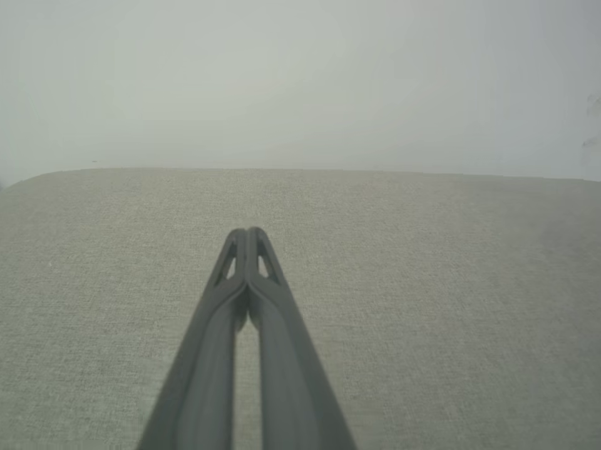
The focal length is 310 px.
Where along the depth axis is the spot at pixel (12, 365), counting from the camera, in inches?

7.3 inches

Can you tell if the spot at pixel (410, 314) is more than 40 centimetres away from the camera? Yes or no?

No

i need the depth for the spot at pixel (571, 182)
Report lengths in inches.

21.6 inches

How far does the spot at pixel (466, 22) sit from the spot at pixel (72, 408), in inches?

30.4 inches

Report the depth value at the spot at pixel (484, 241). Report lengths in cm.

35.2 centimetres

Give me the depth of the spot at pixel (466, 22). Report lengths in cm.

57.2 centimetres

